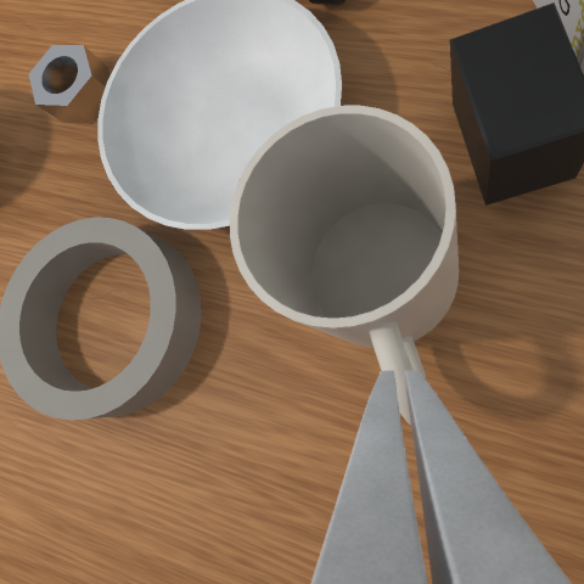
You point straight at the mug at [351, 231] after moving 0.018m left and 0.022m up.
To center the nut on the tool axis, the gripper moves 0.196m left and 0.102m up.
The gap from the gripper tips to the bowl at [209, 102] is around 0.213m.
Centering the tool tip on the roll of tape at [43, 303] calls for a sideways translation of 0.187m left.
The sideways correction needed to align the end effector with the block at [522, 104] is 0.051m right.
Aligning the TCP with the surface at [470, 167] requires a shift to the right.
